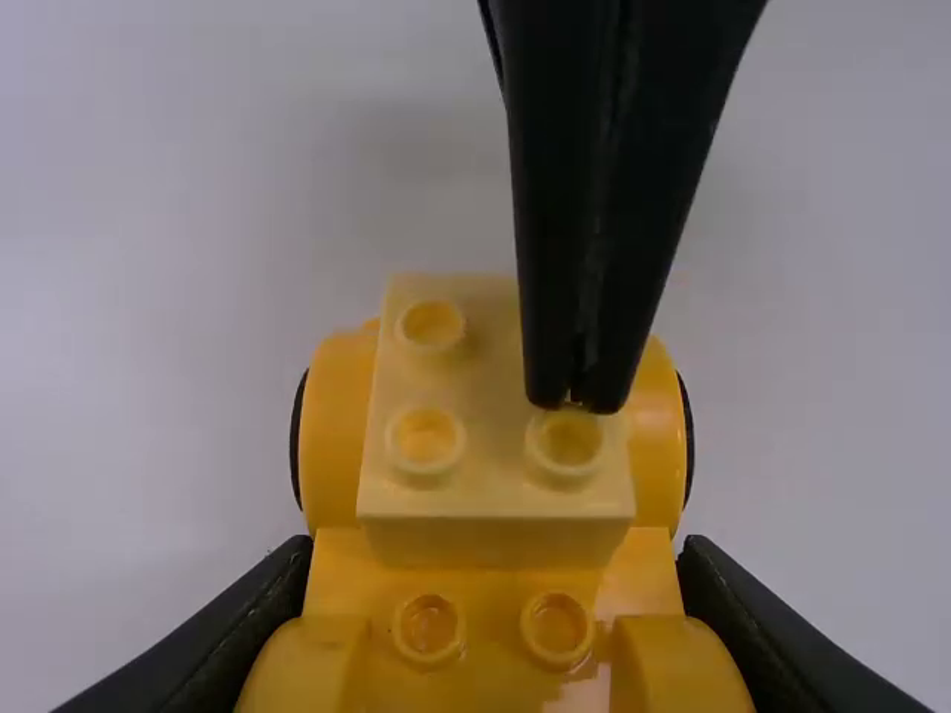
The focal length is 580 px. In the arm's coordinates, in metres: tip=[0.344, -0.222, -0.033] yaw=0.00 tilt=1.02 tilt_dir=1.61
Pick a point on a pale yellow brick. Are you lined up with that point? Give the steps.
Pale yellow brick: at (483, 379)
Where the gripper would land, going straight down: (491, 572)
Gap right in the image ≈ 0.001 m
Gap up in the image ≈ 0.015 m
Image right, in the arm's axes = (cos(yaw), sin(yaw)) = (cos(0.00), sin(0.00)) = (1.000, 0.000)
Image up, in the arm's axes = (-sin(yaw), cos(yaw)) = (0.000, 1.000)
Move = gap right × image right + gap up × image up = 0.001 × (1.000, 0.000) + 0.015 × (0.000, 1.000) = (0.001, 0.015) m
New position = tip + move = (0.344, -0.222) + (0.001, 0.015) = (0.345, -0.207) m
Distance to move = √(0.001² + 0.015²) = 0.015 m
Lined up (within 0.02 m)? 0.015 < 0.02, so yes
